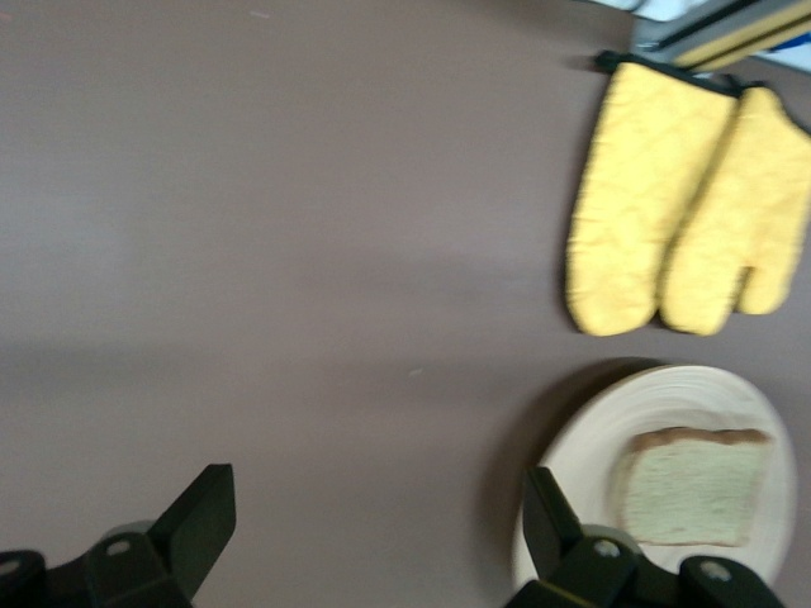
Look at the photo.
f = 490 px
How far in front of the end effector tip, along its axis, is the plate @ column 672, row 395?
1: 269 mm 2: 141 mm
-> 1
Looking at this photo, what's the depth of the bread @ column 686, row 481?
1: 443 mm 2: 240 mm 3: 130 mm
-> 1
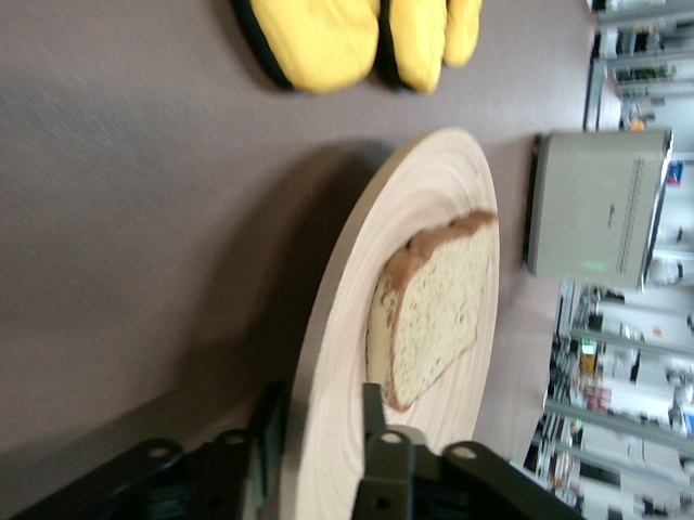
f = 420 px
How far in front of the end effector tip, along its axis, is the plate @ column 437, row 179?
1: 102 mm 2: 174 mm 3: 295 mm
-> 1
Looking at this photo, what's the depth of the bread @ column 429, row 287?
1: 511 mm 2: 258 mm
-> 2
